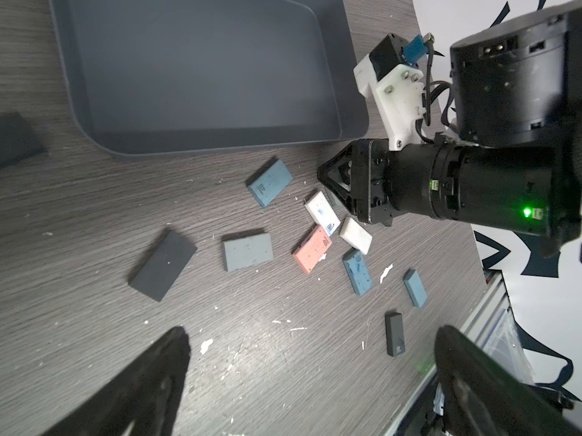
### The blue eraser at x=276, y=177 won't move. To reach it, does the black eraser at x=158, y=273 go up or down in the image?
Up

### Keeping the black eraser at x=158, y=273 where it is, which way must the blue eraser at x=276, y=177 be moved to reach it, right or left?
Left

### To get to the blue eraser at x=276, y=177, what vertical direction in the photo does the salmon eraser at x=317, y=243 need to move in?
Up

